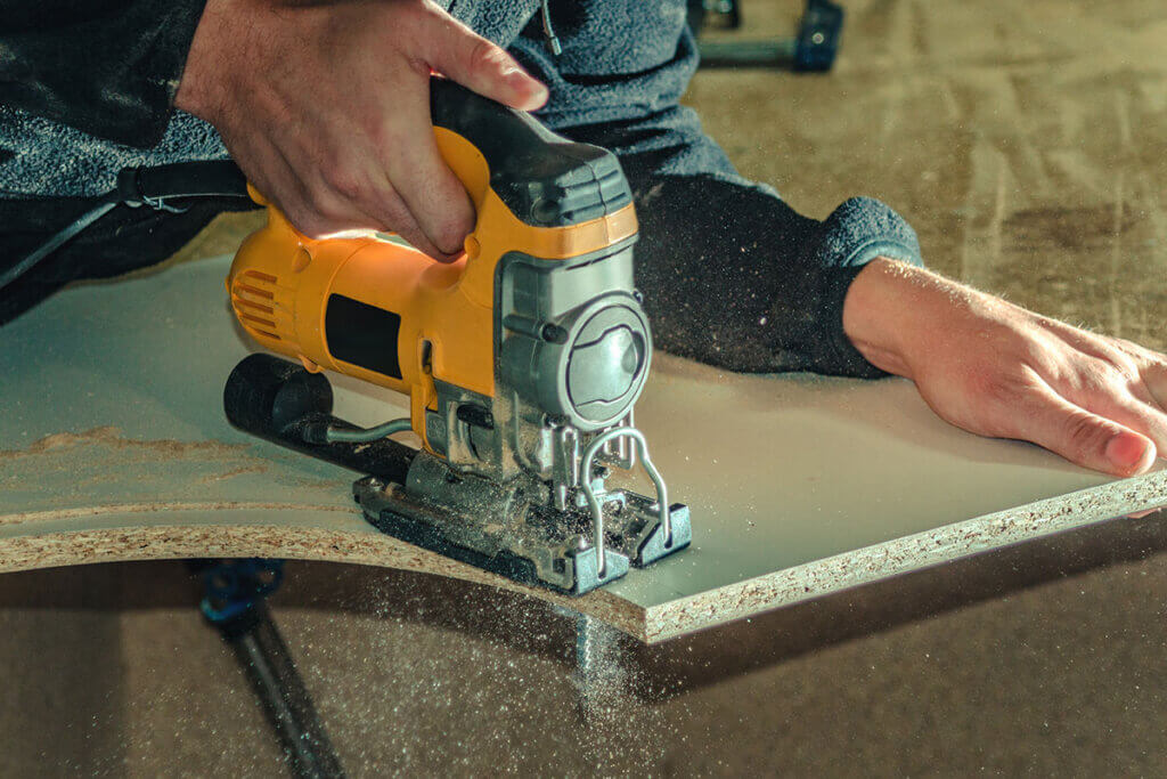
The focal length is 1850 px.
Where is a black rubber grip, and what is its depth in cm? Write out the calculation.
Location: (532, 160)
Edge pixels: (432, 97), (614, 211)
Size in the image = √((614 - 432)² + (211 - 97)²) = 215 px
Real size ≈ 8.1 cm
Distance = focal length · real size / size in the image = 1850 · 8.1 / 215 = 69.7 cm
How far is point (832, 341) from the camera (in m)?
0.871
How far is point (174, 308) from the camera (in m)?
1.016
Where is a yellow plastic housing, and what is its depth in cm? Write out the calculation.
Location: (401, 285)
Edge pixels: (237, 313), (636, 229)
Size in the image = √((636 - 237)² + (313 - 229)²) = 408 px
Real size ≈ 16.9 cm
Distance = focal length · real size / size in the image = 1850 · 16.9 / 408 = 76.6 cm
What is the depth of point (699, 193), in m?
0.950
